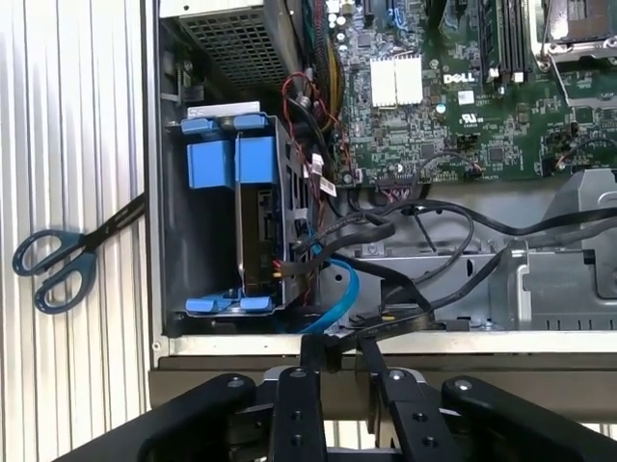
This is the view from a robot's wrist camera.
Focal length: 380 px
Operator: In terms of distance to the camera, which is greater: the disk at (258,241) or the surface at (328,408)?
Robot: The disk at (258,241).
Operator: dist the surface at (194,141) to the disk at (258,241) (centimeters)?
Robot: About 7.2 centimeters.
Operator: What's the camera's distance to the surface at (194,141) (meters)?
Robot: About 0.230 meters.
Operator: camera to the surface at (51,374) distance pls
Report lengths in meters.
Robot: About 0.393 meters.
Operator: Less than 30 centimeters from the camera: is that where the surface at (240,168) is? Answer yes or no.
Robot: Yes.
